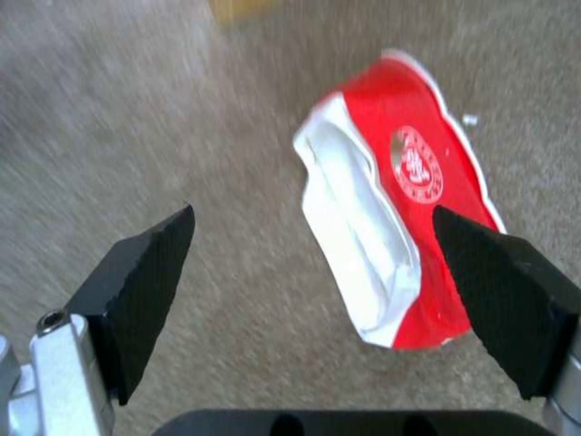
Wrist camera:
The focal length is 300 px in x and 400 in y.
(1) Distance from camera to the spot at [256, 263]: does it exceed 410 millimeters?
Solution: no
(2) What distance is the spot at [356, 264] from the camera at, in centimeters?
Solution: 19 centimeters
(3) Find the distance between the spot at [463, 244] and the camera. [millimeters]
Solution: 105 millimeters
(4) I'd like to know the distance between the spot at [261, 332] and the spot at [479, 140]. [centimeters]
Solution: 20 centimeters
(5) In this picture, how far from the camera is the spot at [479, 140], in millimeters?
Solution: 230 millimeters
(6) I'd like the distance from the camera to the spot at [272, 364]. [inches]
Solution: 7 inches
